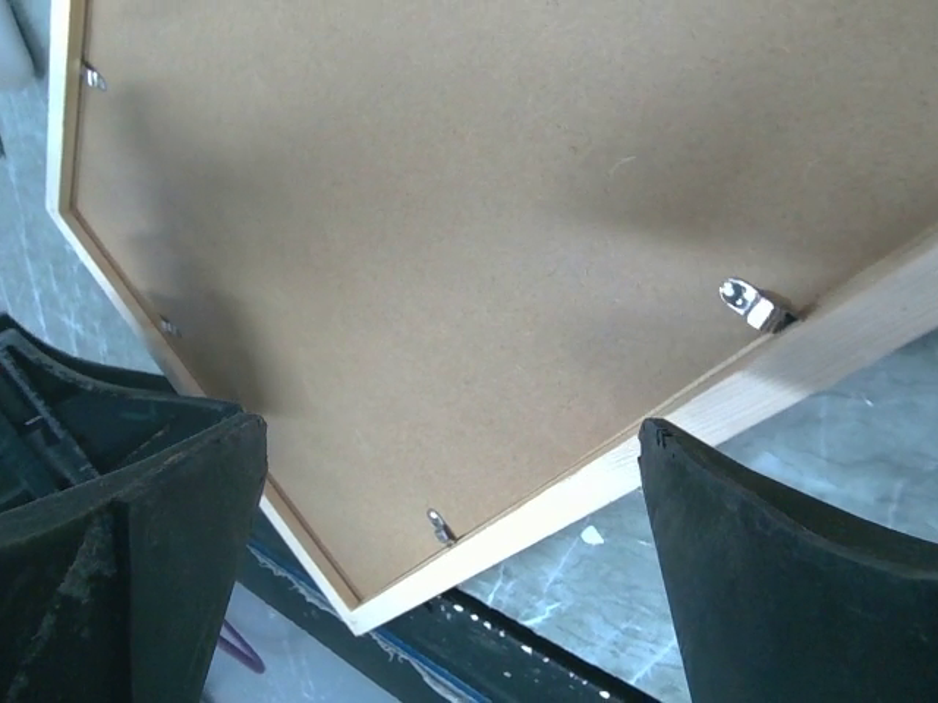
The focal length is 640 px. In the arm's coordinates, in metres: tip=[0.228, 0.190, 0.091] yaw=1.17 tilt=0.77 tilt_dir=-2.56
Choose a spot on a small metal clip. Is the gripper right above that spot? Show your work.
Small metal clip: pixel (767, 314)
Going straight down, the gripper lands at: (613, 317)
Gap right in the image ≈ 0.046 m
Gap up in the image ≈ 0.014 m
Image right, in the arm's axes = (cos(yaw), sin(yaw)) = (cos(1.17), sin(1.17)) = (0.390, 0.921)
Image up, in the arm's axes = (-sin(yaw), cos(yaw)) = (-0.921, 0.390)
Move = gap right · image right + gap up · image up = 0.046 · (0.390, 0.921) + 0.014 · (-0.921, 0.390) = (0.005, 0.048) m
Goal = tip + move = (0.228, 0.190) + (0.005, 0.048) = (0.233, 0.238) m
Length of the move = √(0.005² + 0.048²) = 0.048 m
Lined up (within 0.02 m)? 0.048 ≥ 0.02, so no
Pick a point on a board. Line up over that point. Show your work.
Board: pixel (414, 208)
Going straight down, the gripper lands at: (613, 317)
Gap right in the image ≈ -0.083 m
Gap up in the image ≈ 0.022 m
Image right, in the arm's axes = (cos(yaw), sin(yaw)) = (cos(1.17), sin(1.17)) = (0.390, 0.921)
Image up, in the arm's axes = (-sin(yaw), cos(yaw)) = (-0.921, 0.390)
Move = gap right · image right + gap up · image up = -0.083 · (0.390, 0.921) + 0.022 · (-0.921, 0.390) = (-0.053, -0.068) m
Goal = tip + move = (0.228, 0.190) + (-0.053, -0.068) = (0.175, 0.122) m
Length of the move = √((-0.053)² + (-0.068)²) = 0.086 m
Lined up before moving (within 0.02 m)? 0.086 ≥ 0.02, so no
